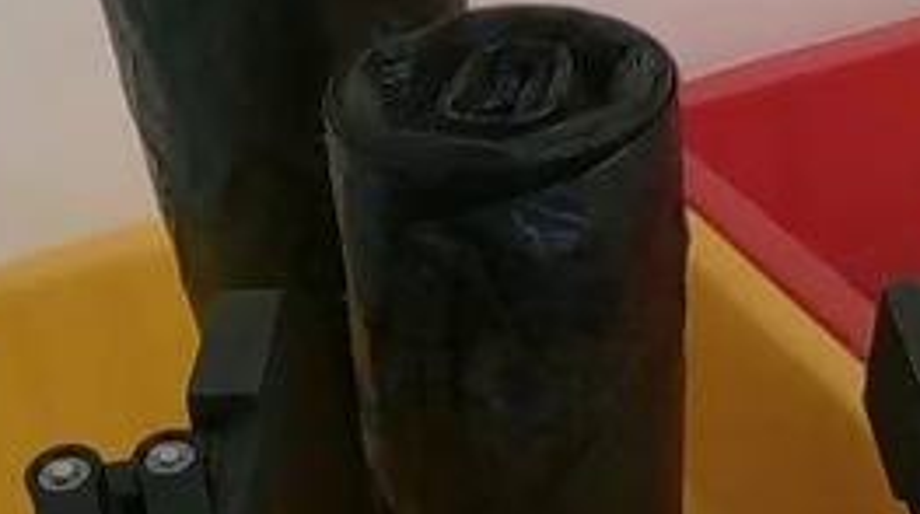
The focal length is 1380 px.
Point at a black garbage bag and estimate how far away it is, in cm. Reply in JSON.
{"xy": [508, 138], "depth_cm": 14.7}
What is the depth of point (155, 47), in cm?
19.7
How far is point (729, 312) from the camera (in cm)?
27.2
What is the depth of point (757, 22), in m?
0.413
